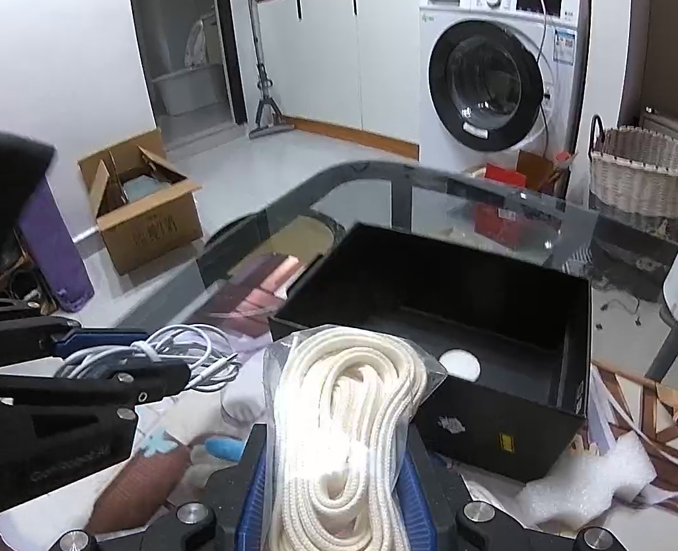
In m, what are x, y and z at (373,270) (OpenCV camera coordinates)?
(0.026, -0.004, 0.312)

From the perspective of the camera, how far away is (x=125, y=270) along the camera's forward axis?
121.9cm

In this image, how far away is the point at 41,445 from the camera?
0.275 feet

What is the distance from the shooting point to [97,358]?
154 millimetres

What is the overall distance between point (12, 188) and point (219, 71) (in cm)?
264.7

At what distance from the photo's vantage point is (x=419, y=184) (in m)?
0.593

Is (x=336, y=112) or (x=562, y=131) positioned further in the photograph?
(x=336, y=112)

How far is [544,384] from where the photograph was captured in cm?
25.4

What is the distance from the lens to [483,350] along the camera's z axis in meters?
0.283

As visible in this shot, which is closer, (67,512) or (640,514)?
(640,514)

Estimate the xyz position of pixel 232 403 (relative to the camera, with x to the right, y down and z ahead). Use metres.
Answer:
(-0.074, 0.087, 0.265)

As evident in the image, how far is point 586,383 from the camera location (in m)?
0.170

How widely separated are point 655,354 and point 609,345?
0.186 ft

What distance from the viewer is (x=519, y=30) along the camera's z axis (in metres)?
1.032

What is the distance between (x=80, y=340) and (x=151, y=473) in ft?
0.374

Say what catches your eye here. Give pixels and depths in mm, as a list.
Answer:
- open black box (447, 303): 301 mm

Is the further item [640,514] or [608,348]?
[608,348]

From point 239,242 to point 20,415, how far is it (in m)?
0.386
